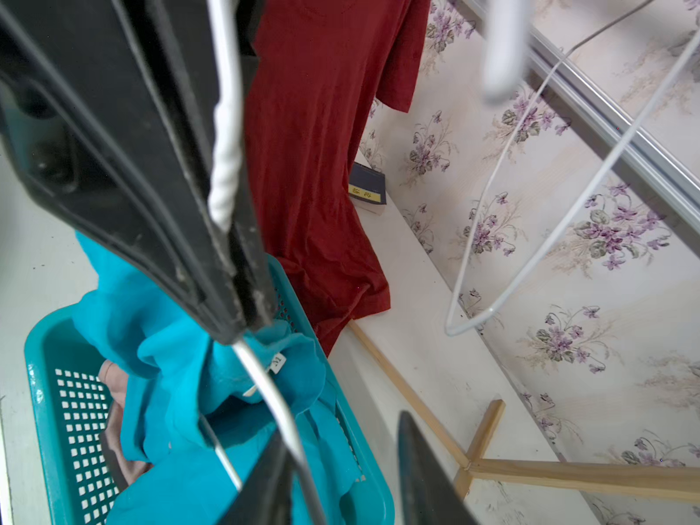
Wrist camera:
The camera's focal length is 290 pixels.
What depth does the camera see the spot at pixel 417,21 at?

Depth: 43.2 cm.

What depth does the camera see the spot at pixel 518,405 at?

Depth: 58.9 cm.

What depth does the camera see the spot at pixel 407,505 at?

Depth: 7.1 cm.

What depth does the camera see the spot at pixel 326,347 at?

Depth: 48.5 cm.

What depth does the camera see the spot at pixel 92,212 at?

Depth: 8.2 cm.

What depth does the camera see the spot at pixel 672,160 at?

Depth: 36.9 cm.

